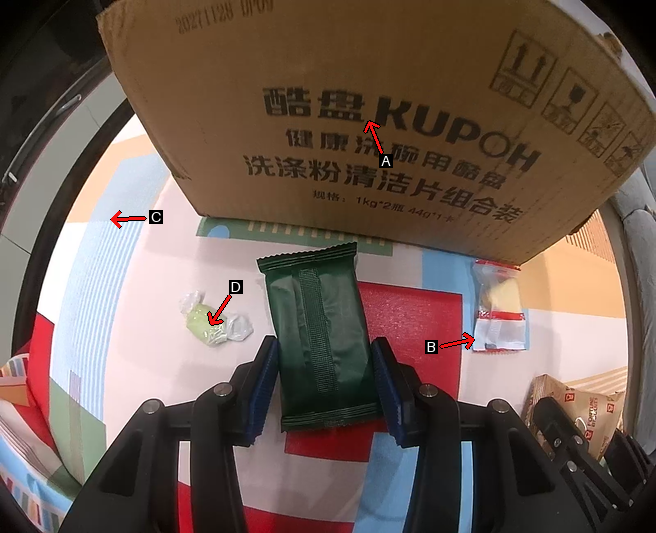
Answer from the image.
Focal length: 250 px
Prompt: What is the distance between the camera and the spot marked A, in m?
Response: From where the picture was taken, the spot marked A is about 0.074 m away.

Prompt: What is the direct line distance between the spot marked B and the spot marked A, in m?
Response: Measured point to point, the spot marked B and the spot marked A are 0.135 m apart.

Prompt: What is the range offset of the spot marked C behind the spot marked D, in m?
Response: Subtracting the depth of the spot marked D from that of the spot marked C gives 0.039 m.

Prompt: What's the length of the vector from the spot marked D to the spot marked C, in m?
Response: The distance from the spot marked D to the spot marked C is 0.165 m.

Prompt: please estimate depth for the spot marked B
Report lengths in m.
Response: The distance between the lens and the spot marked B is 0.135 m.

